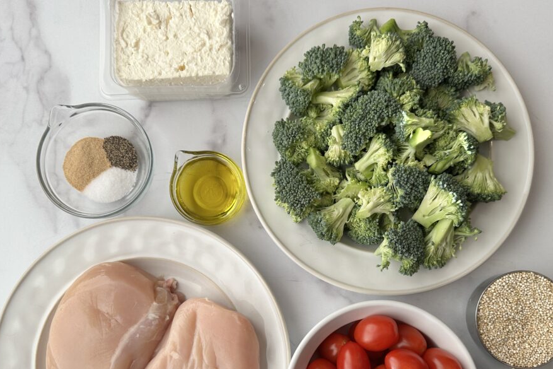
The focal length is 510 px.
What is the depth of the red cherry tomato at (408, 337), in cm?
36.2
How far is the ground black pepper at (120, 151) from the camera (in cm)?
40.4
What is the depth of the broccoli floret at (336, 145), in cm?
37.4
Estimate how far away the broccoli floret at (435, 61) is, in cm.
37.1
